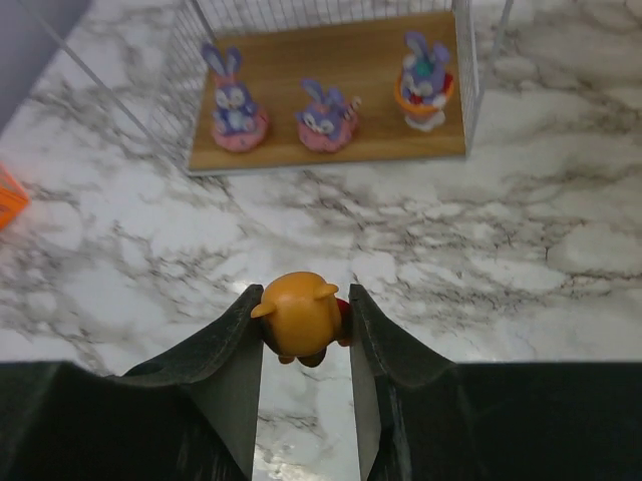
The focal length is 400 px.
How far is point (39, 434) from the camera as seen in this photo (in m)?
0.035

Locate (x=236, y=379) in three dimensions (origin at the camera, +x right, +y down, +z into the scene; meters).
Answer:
(-0.021, 0.033, 0.094)

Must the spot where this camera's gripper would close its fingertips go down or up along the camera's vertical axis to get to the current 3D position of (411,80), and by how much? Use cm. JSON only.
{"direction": "up", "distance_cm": 15.8}

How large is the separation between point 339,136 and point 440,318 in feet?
0.627

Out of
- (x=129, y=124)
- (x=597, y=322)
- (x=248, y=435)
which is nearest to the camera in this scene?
(x=248, y=435)

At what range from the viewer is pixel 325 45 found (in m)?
0.447

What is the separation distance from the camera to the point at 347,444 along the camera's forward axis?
31.6 cm

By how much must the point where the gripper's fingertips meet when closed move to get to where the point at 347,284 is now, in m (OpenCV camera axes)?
(0.028, 0.018, 0.213)

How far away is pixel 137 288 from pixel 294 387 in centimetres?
19.4

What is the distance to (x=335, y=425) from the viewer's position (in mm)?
323

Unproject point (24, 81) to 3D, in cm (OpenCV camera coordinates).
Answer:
(-43.1, -23.2, 56.0)

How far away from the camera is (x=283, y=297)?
125 mm

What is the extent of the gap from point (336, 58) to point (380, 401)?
0.437 metres

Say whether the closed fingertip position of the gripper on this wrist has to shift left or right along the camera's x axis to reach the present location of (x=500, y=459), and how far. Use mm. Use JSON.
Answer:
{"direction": "right", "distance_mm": 20}

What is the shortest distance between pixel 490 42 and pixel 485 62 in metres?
0.029

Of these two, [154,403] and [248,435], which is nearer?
[154,403]

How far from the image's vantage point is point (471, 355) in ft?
1.055

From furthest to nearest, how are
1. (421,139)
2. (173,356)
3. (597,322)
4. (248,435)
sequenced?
(421,139), (597,322), (248,435), (173,356)

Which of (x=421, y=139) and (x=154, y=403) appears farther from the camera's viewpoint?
(x=421, y=139)

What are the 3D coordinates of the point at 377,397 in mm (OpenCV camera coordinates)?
(10, 28, 70)

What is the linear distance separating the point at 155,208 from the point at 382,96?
0.273 metres

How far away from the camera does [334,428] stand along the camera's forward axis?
0.322 meters

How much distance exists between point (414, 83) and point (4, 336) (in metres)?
0.485

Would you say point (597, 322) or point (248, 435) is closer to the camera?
point (248, 435)

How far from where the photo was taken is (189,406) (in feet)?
0.205

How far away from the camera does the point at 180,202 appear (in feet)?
1.411

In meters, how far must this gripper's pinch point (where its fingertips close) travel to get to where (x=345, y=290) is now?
0.214
